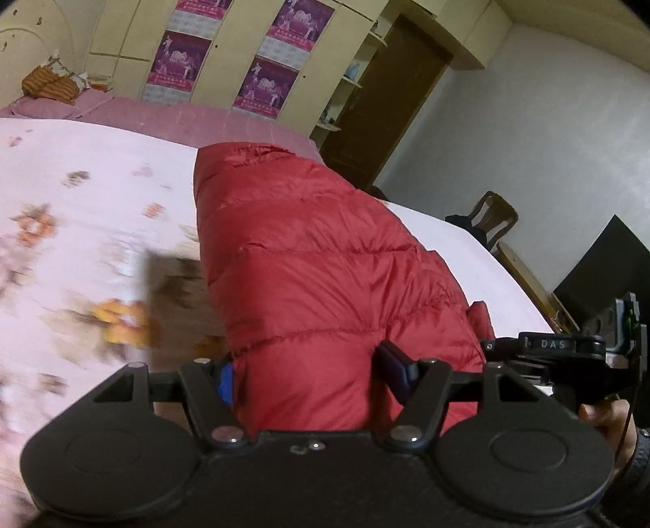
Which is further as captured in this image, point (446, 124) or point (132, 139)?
point (446, 124)

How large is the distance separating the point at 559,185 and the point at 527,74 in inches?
45.21

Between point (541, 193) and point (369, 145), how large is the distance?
1.810 metres

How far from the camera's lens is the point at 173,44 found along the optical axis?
1.465 metres

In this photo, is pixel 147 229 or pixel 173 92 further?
pixel 173 92

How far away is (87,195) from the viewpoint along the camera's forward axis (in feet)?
0.961

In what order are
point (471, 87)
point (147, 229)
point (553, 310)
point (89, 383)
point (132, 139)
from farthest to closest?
point (471, 87), point (553, 310), point (132, 139), point (147, 229), point (89, 383)

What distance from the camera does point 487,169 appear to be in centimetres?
227.8

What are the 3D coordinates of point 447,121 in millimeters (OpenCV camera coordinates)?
(1269, -1635, 2641)

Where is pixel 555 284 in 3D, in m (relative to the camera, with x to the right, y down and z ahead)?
(1.666, 0.014, 1.734)

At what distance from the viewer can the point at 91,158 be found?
0.344 m

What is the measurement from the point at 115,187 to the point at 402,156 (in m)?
3.301

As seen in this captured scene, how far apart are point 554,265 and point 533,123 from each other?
1.208 metres

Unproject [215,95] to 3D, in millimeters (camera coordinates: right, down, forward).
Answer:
(-790, -1376, 1873)

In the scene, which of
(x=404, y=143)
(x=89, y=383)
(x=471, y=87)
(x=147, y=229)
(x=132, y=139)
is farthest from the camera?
(x=404, y=143)

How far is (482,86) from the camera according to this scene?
88.93 inches

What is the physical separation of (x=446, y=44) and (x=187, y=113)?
2.616 m

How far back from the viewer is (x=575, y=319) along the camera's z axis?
1.417 metres

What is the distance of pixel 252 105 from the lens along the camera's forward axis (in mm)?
2034

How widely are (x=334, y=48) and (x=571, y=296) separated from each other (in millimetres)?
2422

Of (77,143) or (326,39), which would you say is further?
(326,39)

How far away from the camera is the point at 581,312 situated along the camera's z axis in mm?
1389

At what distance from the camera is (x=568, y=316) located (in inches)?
56.89
